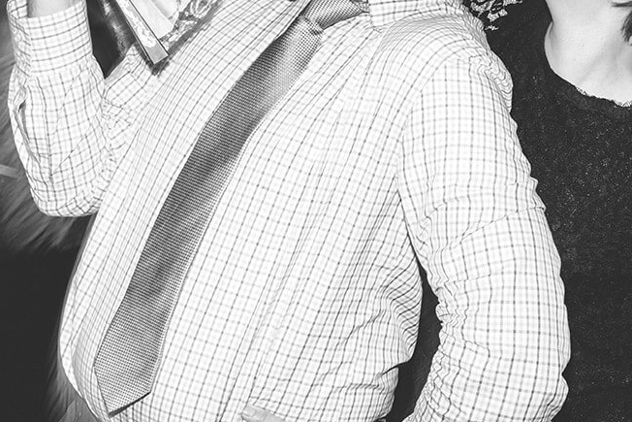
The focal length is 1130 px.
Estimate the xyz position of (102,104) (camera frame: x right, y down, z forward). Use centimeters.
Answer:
(-31, -16, 167)

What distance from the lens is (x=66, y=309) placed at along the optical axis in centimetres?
167

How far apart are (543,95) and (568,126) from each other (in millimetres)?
83

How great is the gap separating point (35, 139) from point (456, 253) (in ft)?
2.14

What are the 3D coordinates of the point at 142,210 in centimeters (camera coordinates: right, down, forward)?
(-24, 0, 157)

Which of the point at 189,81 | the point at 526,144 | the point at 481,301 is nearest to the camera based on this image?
the point at 481,301

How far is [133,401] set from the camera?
1497 millimetres

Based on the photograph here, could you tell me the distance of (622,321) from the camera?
6.22ft

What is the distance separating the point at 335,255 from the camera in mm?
1460

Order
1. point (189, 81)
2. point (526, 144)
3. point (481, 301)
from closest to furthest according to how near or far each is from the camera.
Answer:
point (481, 301), point (189, 81), point (526, 144)

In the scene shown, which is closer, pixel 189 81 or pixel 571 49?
pixel 189 81

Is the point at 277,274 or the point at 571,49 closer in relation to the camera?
the point at 277,274

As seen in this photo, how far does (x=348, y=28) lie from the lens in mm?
1570

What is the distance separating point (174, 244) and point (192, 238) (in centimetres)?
3

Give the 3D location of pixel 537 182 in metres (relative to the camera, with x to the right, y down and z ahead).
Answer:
(0.38, -0.05, 1.90)

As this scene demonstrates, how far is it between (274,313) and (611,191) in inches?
27.2

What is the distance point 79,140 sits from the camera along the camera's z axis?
1642 mm

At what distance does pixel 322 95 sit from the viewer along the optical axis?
150 centimetres

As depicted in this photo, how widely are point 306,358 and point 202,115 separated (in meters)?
0.37

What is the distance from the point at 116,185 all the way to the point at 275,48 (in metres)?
0.30

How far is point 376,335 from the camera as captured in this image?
1.56 meters

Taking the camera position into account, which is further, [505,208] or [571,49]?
[571,49]

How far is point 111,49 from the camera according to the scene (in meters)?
3.57
